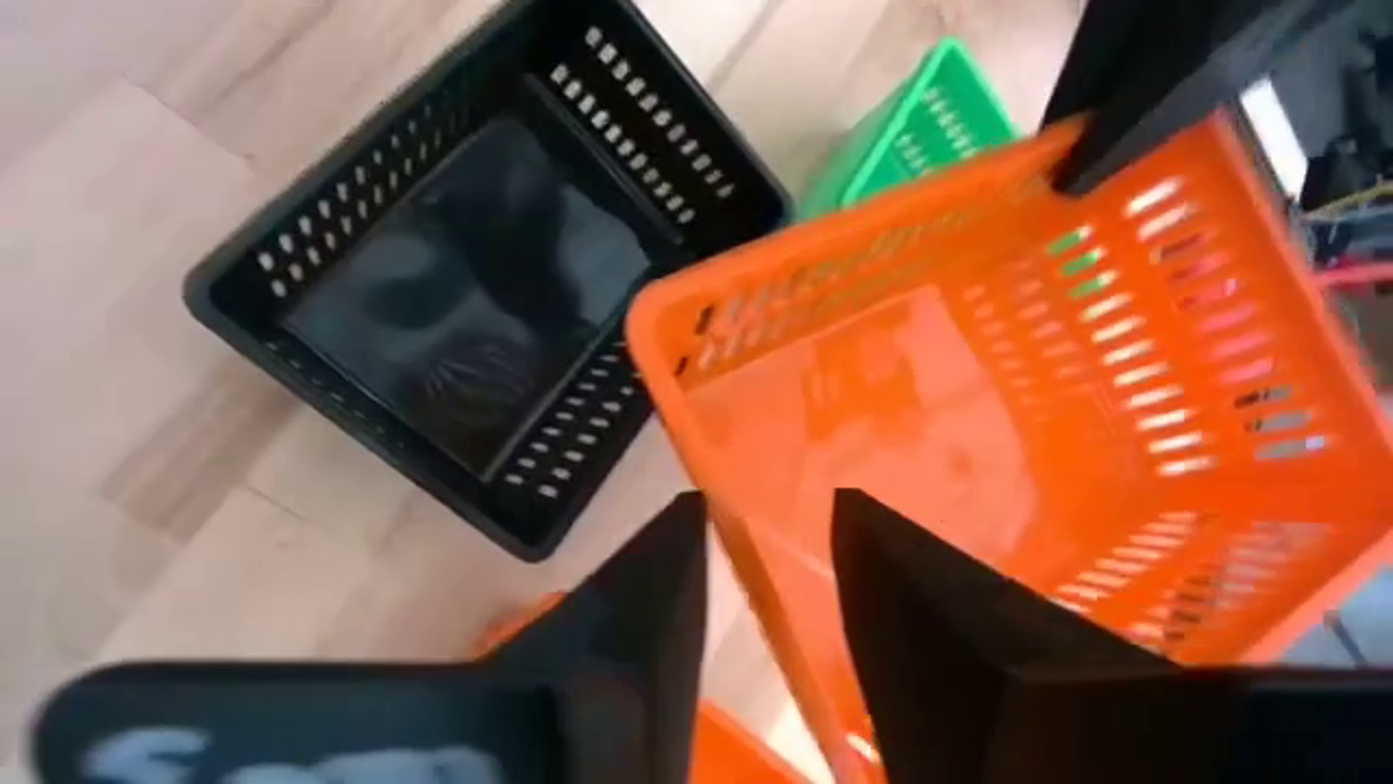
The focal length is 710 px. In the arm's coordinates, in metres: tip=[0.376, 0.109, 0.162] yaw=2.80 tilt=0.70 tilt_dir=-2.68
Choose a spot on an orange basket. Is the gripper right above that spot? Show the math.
Orange basket: pixel (1056, 366)
Spot straight below the gripper: (541, 502)
Gap right in the image ≈ 0.120 m
Gap up in the image ≈ 0.038 m
Image right, in the arm's axes = (cos(yaw), sin(yaw)) = (cos(2.80), sin(2.80)) = (-0.942, 0.335)
Image up, in the arm's axes = (-sin(yaw), cos(yaw)) = (-0.335, -0.942)
Move = gap right × image right + gap up × image up = 0.120 × (-0.942, 0.335) + 0.038 × (-0.335, -0.942) = (-0.126, 0.004) m
Goal = tip + move = (0.376, 0.109) + (-0.126, 0.004) = (0.250, 0.113) m
Length of the move = √((-0.126)² + 0.004²) = 0.126 m
Lined up (within 0.02 m)? 0.126 ≥ 0.02, so no
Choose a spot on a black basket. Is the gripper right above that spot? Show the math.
Black basket: pixel (562, 77)
Spot straight below the gripper: (541, 502)
Gap right in the image ≈ 0.011 m
Gap up in the image ≈ 0.146 m
Image right, in the arm's axes = (cos(yaw), sin(yaw)) = (cos(2.80), sin(2.80)) = (-0.942, 0.335)
Image up, in the arm's axes = (-sin(yaw), cos(yaw)) = (-0.335, -0.942)
Move = gap right × image right + gap up × image up = 0.011 × (-0.942, 0.335) + 0.146 × (-0.335, -0.942) = (-0.059, -0.134) m
Goal = tip + move = (0.376, 0.109) + (-0.059, -0.134) = (0.317, -0.025) m
Length of the move = √((-0.059)² + (-0.134)²) = 0.146 m
Lined up (within 0.02 m)? 0.146 ≥ 0.02, so no
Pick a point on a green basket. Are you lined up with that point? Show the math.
Green basket: pixel (941, 118)
Spot straight below the gripper: (541, 502)
Gap right in the image ≈ 0.183 m
Gap up in the image ≈ 0.170 m
Image right, in the arm's axes = (cos(yaw), sin(yaw)) = (cos(2.80), sin(2.80)) = (-0.942, 0.335)
Image up, in the arm's axes = (-sin(yaw), cos(yaw)) = (-0.335, -0.942)
Move = gap right × image right + gap up × image up = 0.183 × (-0.942, 0.335) + 0.170 × (-0.335, -0.942) = (-0.229, -0.099) m
Goal = tip + move = (0.376, 0.109) + (-0.229, -0.099) = (0.147, 0.010) m
Length of the move = √((-0.229)² + (-0.099)²) = 0.249 m
Lined up (within 0.02 m)? 0.249 ≥ 0.02, so no
